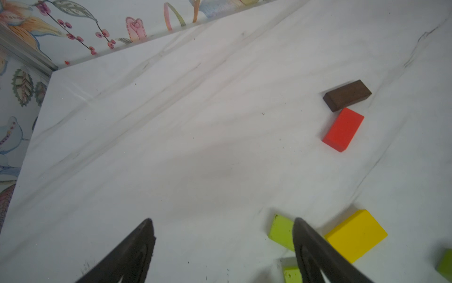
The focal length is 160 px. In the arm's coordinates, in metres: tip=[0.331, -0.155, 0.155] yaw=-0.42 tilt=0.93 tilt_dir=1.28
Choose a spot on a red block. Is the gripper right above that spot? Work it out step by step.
Red block: at (338, 138)
Going straight down, the gripper lands at: (239, 223)
Offset right in the image ≈ 0.151 m
Offset up in the image ≈ 0.104 m
Image right, in the arm's axes = (cos(yaw), sin(yaw)) = (cos(-0.42), sin(-0.42)) = (0.913, -0.408)
Image up, in the arm's axes = (-sin(yaw), cos(yaw)) = (0.408, 0.913)
Move = offset right × image right + offset up × image up = 0.151 × (0.913, -0.408) + 0.104 × (0.408, 0.913) = (0.180, 0.033) m
Goal = tip + move = (0.331, -0.155) + (0.180, 0.033) = (0.511, -0.122) m
Length of the move = √(0.180² + 0.033²) = 0.183 m
Lined up (within 0.02 m)? 0.183 ≥ 0.02, so no
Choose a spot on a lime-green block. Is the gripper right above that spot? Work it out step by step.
Lime-green block: at (280, 234)
Going straight down, the gripper lands at: (239, 223)
Offset right in the image ≈ 0.052 m
Offset up in the image ≈ -0.011 m
Image right, in the arm's axes = (cos(yaw), sin(yaw)) = (cos(-0.42), sin(-0.42)) = (0.913, -0.408)
Image up, in the arm's axes = (-sin(yaw), cos(yaw)) = (0.408, 0.913)
Move = offset right × image right + offset up × image up = 0.052 × (0.913, -0.408) + (-0.011) × (0.408, 0.913) = (0.043, -0.031) m
Goal = tip + move = (0.331, -0.155) + (0.043, -0.031) = (0.374, -0.186) m
Length of the move = √(0.043² + (-0.031)²) = 0.053 m
Lined up (within 0.02 m)? 0.053 ≥ 0.02, so no
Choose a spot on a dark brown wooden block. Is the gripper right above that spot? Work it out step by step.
Dark brown wooden block: at (353, 92)
Going straight down, the gripper lands at: (239, 223)
Offset right in the image ≈ 0.194 m
Offset up in the image ≈ 0.174 m
Image right, in the arm's axes = (cos(yaw), sin(yaw)) = (cos(-0.42), sin(-0.42)) = (0.913, -0.408)
Image up, in the arm's axes = (-sin(yaw), cos(yaw)) = (0.408, 0.913)
Move = offset right × image right + offset up × image up = 0.194 × (0.913, -0.408) + 0.174 × (0.408, 0.913) = (0.248, 0.080) m
Goal = tip + move = (0.331, -0.155) + (0.248, 0.080) = (0.579, -0.075) m
Length of the move = √(0.248² + 0.080²) = 0.261 m
Lined up (within 0.02 m)? 0.261 ≥ 0.02, so no
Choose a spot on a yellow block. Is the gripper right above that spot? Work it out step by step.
Yellow block: at (358, 234)
Going straight down, the gripper lands at: (239, 223)
Offset right in the image ≈ 0.141 m
Offset up in the image ≈ -0.012 m
Image right, in the arm's axes = (cos(yaw), sin(yaw)) = (cos(-0.42), sin(-0.42)) = (0.913, -0.408)
Image up, in the arm's axes = (-sin(yaw), cos(yaw)) = (0.408, 0.913)
Move = offset right × image right + offset up × image up = 0.141 × (0.913, -0.408) + (-0.012) × (0.408, 0.913) = (0.124, -0.068) m
Goal = tip + move = (0.331, -0.155) + (0.124, -0.068) = (0.455, -0.223) m
Length of the move = √(0.124² + (-0.068)²) = 0.141 m
Lined up (within 0.02 m)? 0.141 ≥ 0.02, so no
